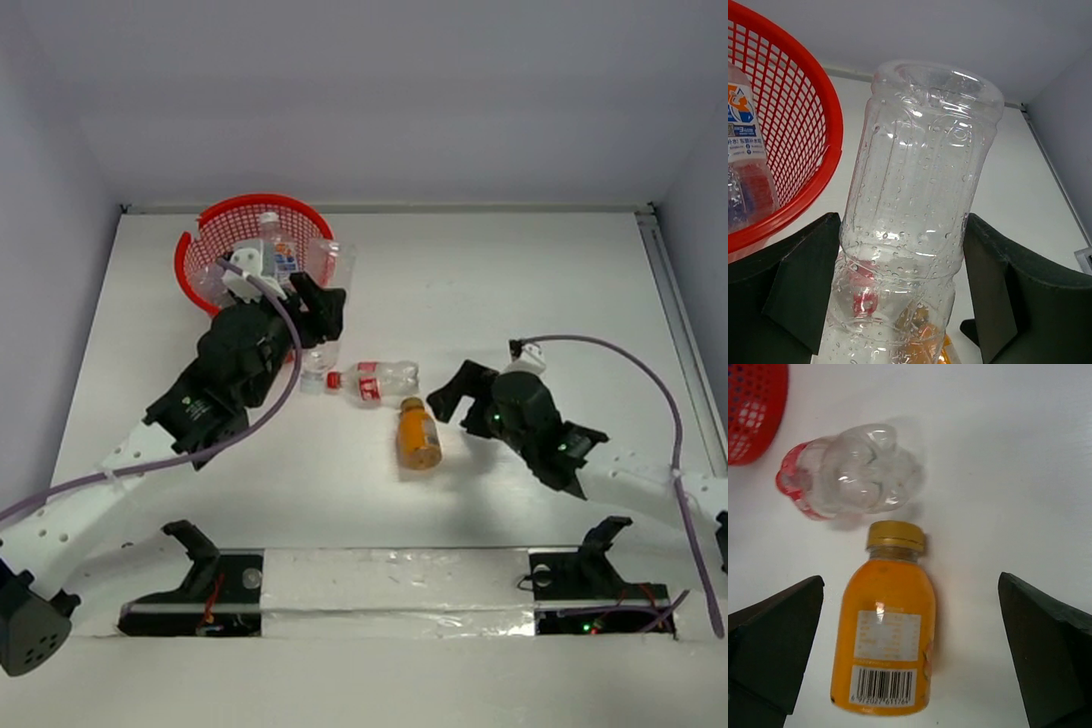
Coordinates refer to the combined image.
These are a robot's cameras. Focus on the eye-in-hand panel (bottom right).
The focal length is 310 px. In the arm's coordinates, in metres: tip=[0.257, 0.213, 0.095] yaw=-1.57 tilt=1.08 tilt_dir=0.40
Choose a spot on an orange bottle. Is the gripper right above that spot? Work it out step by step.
Orange bottle: pixel (888, 642)
Spot straight below the gripper: (977, 576)
Gap right in the image ≈ -0.026 m
Gap up in the image ≈ -0.035 m
Image right, in the arm's axes = (cos(yaw), sin(yaw)) = (cos(-1.57), sin(-1.57)) = (0.001, -1.000)
Image up, in the arm's axes = (-sin(yaw), cos(yaw)) = (1.000, 0.001)
Move = gap right × image right + gap up × image up = -0.026 × (0.001, -1.000) + (-0.035) × (1.000, 0.001) = (-0.035, 0.026) m
New position = tip + move = (0.257, 0.213) + (-0.035, 0.026) = (0.222, 0.239) m
Distance to move = √((-0.035)² + 0.026²) = 0.044 m
Lined up (within 0.02 m)? 0.044 ≥ 0.02, so no
